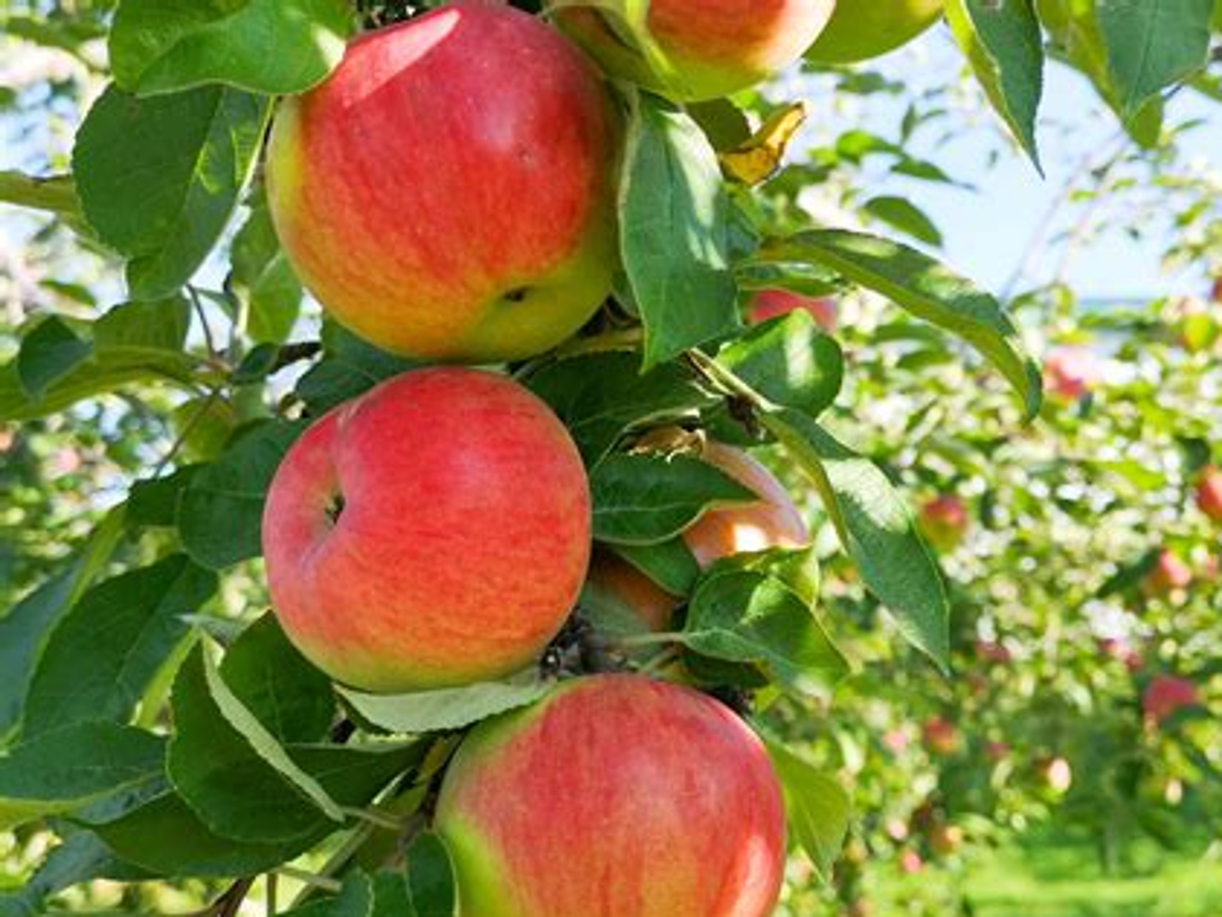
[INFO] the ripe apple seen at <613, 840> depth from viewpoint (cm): 58.4
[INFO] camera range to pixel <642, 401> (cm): 61.3
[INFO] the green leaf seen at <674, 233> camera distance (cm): 55.2
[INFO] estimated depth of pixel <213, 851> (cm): 60.8
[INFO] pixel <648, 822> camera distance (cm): 58.6
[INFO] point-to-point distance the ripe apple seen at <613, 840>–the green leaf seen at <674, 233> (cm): 13.7
